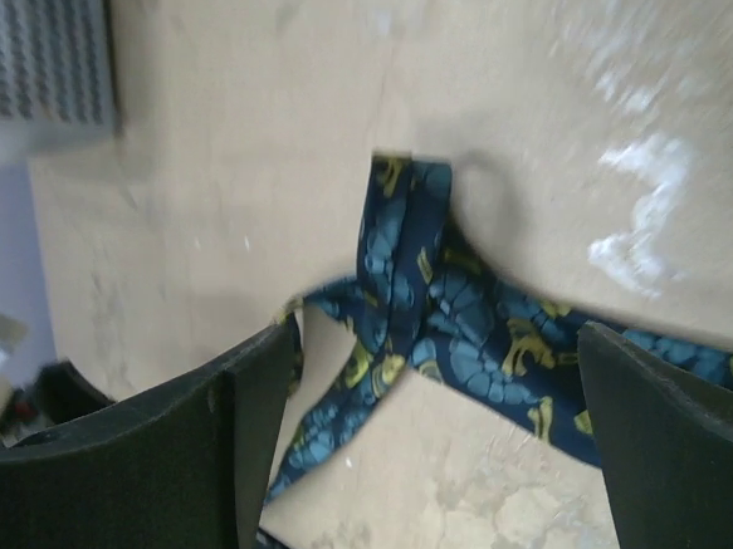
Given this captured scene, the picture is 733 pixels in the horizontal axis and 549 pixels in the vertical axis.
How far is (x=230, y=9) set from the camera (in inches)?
14.46

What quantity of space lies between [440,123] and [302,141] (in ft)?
0.349

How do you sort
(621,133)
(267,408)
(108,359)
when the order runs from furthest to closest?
(108,359)
(621,133)
(267,408)

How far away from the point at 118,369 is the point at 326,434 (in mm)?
362

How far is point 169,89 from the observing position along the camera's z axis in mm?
443

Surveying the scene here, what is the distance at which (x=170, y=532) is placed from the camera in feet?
0.284

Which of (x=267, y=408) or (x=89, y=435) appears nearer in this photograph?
(x=89, y=435)

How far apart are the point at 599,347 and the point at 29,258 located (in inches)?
31.57

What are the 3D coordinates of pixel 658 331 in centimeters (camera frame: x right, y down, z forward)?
(11.2, 2.2, 19.7)

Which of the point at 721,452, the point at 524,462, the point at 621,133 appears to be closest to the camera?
the point at 721,452

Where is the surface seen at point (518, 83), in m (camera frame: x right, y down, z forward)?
(0.064, -0.081, 0.225)

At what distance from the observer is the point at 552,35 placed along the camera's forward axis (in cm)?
21.1

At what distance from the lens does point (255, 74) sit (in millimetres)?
359

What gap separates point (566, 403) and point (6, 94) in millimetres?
442

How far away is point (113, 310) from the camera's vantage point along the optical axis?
1.962 ft

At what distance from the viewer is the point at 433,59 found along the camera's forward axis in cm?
25.6

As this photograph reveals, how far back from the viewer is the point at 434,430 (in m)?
0.293

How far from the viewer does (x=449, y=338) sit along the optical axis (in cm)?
26.2

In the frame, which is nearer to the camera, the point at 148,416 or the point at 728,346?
the point at 148,416

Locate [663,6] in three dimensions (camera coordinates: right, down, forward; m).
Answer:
(0.104, -0.095, 0.179)

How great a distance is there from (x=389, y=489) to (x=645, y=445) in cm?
25.6

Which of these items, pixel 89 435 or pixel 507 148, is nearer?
pixel 89 435

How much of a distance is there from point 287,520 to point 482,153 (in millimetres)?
317
